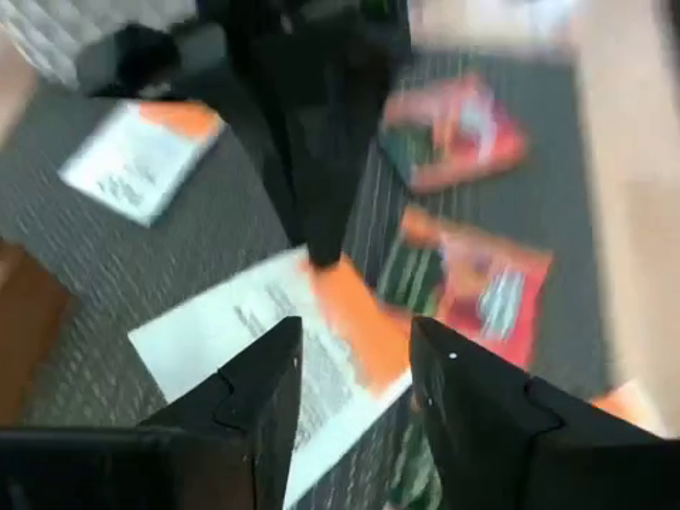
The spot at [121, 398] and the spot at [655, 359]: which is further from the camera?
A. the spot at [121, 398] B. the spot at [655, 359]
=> B
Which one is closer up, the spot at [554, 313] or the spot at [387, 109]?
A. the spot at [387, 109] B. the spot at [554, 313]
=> B
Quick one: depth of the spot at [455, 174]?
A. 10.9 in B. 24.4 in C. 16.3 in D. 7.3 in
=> A
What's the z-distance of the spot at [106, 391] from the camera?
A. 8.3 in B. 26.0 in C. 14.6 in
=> A
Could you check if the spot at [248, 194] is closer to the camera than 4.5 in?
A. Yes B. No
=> B
